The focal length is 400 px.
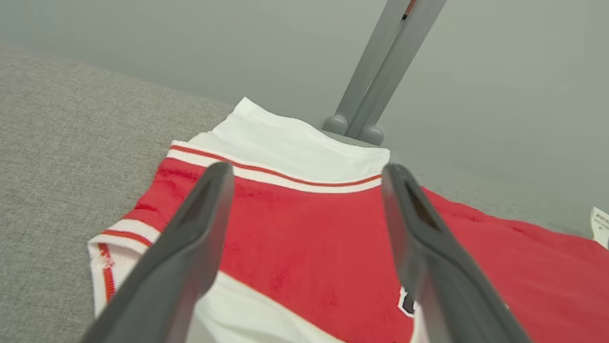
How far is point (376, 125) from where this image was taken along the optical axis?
680mm

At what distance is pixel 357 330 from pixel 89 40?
57.1 cm

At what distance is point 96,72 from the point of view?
30.9 cm

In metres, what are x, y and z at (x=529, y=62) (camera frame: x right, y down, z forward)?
(0.348, -0.168, 0.615)

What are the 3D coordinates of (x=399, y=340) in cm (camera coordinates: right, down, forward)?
(4.5, 8.0, 19.4)

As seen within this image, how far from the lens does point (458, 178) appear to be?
0.37 meters

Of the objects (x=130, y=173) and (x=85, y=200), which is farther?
(x=130, y=173)

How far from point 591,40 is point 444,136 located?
25.6cm

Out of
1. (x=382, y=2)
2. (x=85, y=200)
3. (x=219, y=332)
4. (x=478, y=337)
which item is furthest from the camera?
(x=382, y=2)

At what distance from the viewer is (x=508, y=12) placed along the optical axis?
22.31 inches

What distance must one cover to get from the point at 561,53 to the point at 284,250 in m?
0.61

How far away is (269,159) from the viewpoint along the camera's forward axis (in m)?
0.28

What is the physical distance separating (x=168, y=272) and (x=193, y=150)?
17.1 centimetres

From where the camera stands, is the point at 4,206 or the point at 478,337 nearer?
the point at 478,337

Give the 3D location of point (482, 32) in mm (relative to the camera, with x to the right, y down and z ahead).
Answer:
(261, -205, 583)

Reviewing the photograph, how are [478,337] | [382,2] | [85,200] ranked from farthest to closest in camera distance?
[382,2] > [85,200] > [478,337]

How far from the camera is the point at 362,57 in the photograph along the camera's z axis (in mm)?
602

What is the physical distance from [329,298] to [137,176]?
0.12m

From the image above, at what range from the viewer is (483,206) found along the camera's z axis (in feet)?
1.11

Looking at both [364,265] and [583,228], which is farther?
[583,228]

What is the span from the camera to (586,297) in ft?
0.91

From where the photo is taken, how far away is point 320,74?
61.5 centimetres

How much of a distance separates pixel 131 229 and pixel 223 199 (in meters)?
0.11
